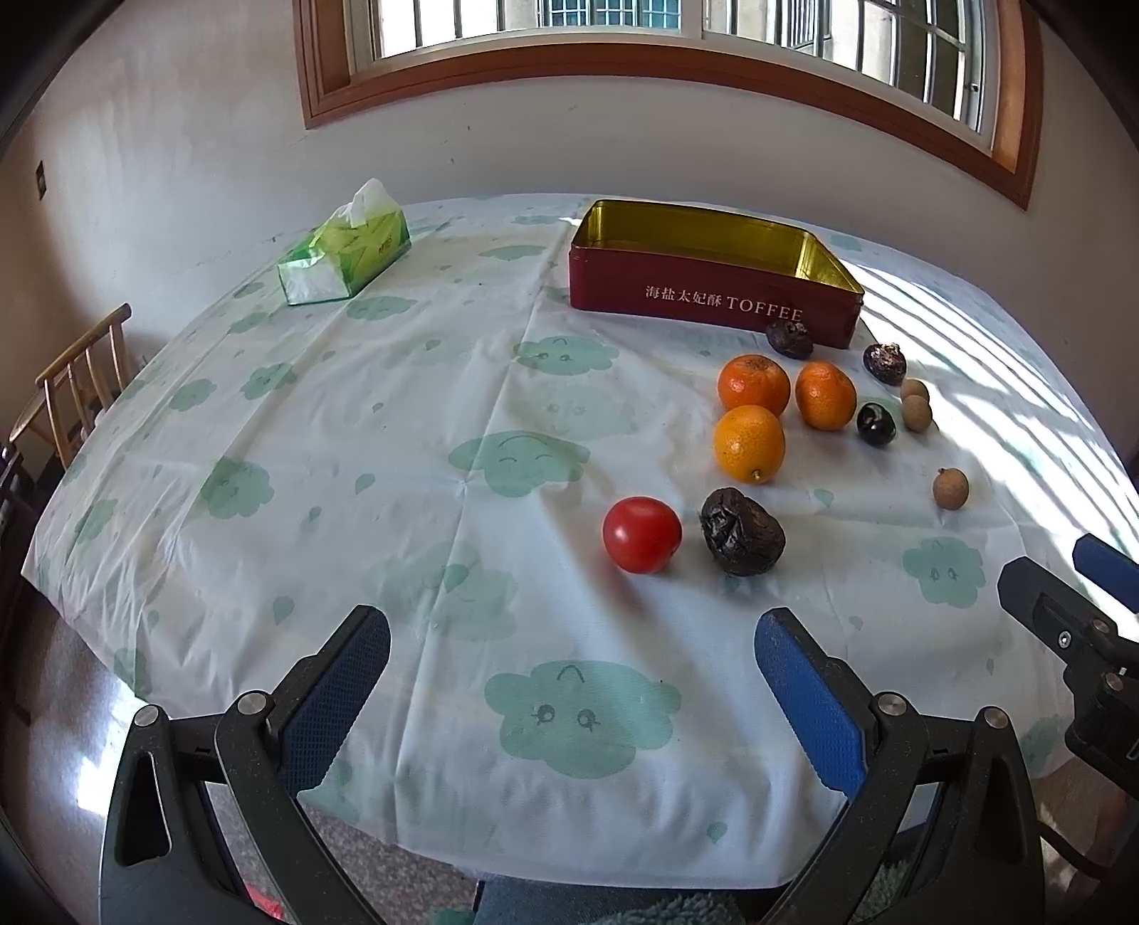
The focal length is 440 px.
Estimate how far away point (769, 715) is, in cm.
13.1
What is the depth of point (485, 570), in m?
0.176
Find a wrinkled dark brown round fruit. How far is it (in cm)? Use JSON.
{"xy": [745, 538], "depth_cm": 15.3}
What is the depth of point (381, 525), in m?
0.191
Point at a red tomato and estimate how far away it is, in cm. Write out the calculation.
Location: (642, 528)
Endpoints: (602, 535), (681, 535)
Size in the image = 681 - 602 = 79 px
Physical size ~ 3.1 cm
Depth = focal length * physical size / size in the image = 440 * 3.1 / 79 = 17.3 cm
